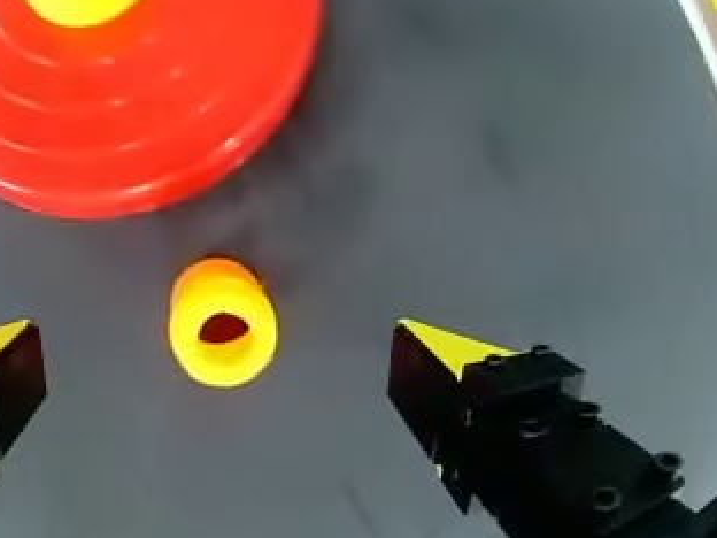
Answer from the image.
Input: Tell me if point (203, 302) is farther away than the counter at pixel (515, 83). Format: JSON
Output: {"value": false}
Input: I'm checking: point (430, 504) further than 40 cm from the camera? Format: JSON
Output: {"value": false}
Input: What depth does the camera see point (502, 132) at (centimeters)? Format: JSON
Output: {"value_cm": 19.8}
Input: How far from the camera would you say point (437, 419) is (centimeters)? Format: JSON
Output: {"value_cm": 9.5}
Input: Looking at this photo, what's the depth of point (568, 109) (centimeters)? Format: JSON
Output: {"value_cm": 21.0}
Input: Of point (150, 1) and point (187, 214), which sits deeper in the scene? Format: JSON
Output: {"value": "point (187, 214)"}
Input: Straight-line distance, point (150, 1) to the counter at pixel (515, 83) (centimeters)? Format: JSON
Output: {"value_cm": 15.6}
